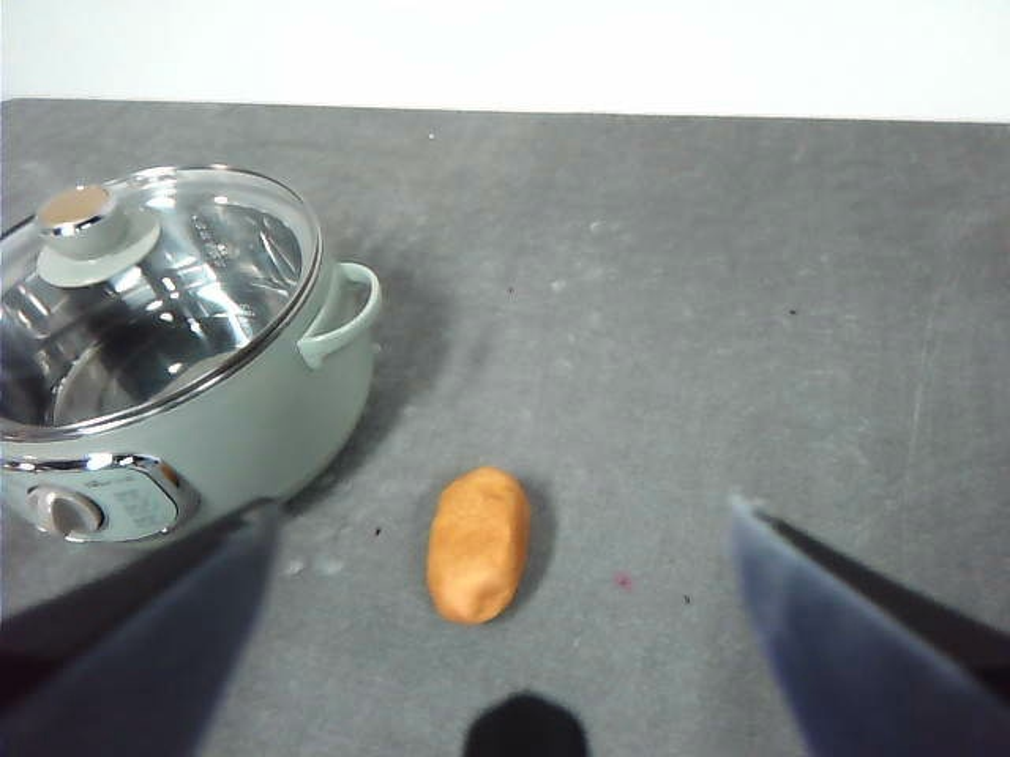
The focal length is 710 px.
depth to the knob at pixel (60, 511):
38.5cm.
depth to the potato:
38.6cm.
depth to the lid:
50.8cm.
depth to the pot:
53.7cm.
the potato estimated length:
8.7cm.
